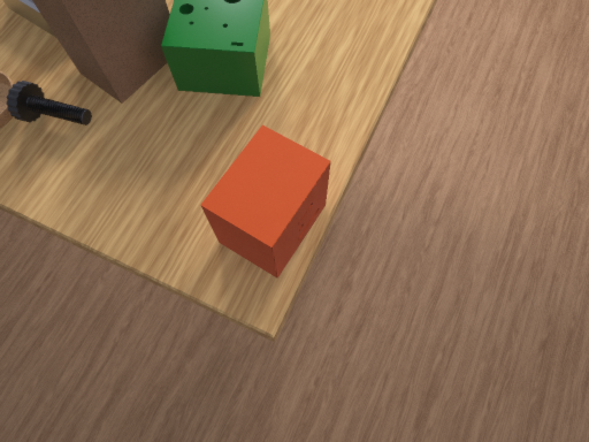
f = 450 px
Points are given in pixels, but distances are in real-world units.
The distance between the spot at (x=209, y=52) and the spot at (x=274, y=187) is 6 inches.
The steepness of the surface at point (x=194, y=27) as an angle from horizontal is 2 degrees.
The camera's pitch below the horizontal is 67 degrees.
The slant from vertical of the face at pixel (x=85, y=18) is 0 degrees.
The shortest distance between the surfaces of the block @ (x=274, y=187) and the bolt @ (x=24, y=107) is 7 inches.
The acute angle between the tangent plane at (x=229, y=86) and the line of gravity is 0 degrees.
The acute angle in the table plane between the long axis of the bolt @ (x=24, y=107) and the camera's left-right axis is 17 degrees.
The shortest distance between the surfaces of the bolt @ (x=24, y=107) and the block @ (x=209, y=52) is 3 inches.
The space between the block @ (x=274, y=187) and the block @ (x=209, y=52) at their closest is 4 inches.
